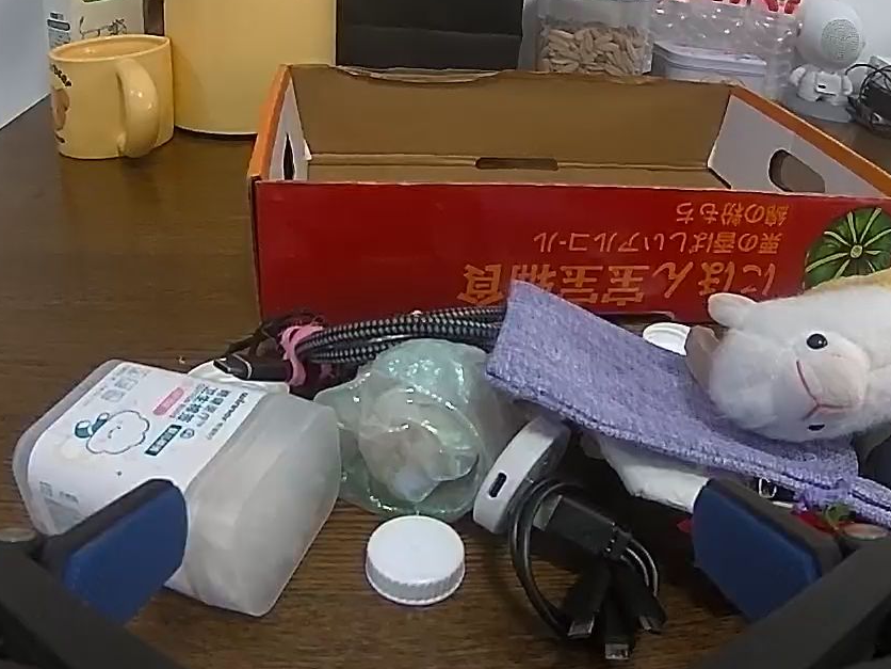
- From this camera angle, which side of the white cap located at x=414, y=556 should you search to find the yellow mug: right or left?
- left
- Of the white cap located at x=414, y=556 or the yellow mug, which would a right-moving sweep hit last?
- the white cap
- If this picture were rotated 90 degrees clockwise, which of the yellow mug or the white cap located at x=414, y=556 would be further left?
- the white cap
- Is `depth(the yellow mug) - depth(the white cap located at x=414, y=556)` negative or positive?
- positive
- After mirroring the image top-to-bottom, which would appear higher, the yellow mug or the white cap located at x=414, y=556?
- the white cap
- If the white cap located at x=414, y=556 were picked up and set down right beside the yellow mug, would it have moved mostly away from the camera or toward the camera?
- away from the camera
